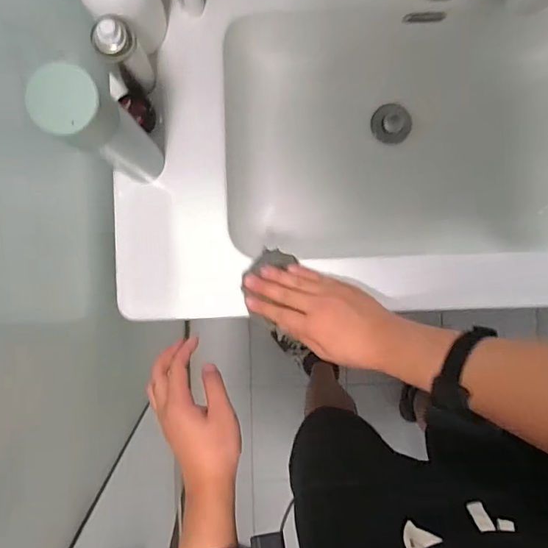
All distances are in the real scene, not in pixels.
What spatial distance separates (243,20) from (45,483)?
589mm

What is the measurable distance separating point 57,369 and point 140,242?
0.182 m

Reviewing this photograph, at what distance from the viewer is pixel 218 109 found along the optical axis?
545 millimetres

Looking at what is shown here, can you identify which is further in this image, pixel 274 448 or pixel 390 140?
pixel 274 448

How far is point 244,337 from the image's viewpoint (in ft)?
4.483

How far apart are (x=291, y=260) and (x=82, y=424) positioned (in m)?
0.327

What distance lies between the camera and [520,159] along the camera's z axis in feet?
2.198

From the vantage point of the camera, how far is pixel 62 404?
51.4 centimetres

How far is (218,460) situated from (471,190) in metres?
0.549

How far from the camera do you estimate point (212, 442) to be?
464 mm

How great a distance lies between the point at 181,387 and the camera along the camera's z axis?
0.477 m

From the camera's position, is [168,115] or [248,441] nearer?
[168,115]

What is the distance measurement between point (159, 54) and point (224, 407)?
0.429 metres

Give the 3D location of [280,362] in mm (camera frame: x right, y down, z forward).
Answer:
(17, 271, 1375)

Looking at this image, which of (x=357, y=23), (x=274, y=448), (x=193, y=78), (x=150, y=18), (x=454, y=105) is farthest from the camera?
(x=274, y=448)

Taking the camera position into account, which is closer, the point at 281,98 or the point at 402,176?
the point at 281,98

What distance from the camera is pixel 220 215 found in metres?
0.558

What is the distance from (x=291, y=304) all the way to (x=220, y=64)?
1.028 feet

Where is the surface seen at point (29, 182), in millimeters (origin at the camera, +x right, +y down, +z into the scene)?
(-286, -107, 492)

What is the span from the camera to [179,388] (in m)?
0.475

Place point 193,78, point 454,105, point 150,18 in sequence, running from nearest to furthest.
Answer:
point 150,18
point 193,78
point 454,105

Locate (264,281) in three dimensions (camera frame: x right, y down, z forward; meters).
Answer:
(-0.013, 0.009, 0.545)

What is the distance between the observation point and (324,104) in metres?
0.672
